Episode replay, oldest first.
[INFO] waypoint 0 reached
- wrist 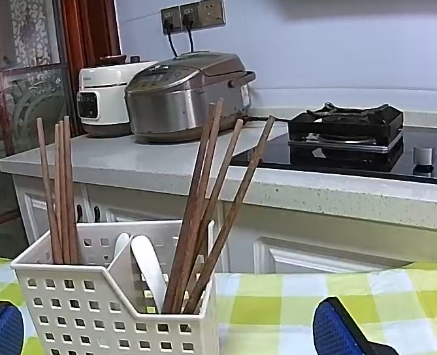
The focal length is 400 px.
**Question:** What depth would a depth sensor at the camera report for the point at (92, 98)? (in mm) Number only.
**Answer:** 1161

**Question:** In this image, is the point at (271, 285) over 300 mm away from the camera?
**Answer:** Yes

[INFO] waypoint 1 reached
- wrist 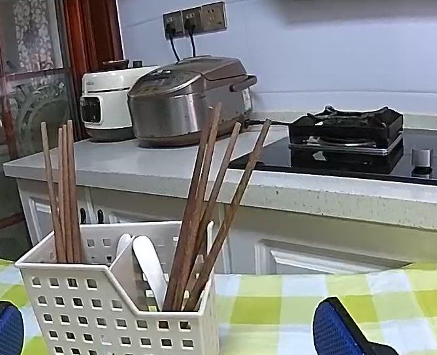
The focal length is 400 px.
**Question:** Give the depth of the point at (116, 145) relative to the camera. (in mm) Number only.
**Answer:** 1139

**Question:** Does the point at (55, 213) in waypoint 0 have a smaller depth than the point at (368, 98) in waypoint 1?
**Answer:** Yes

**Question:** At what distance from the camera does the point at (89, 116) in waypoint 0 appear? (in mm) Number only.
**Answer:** 1189

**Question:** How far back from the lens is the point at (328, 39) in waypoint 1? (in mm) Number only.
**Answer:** 1069

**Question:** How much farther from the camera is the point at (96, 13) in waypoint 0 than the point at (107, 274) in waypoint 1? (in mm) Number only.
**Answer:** 1172

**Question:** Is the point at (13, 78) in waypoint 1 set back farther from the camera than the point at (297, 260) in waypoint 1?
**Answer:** Yes

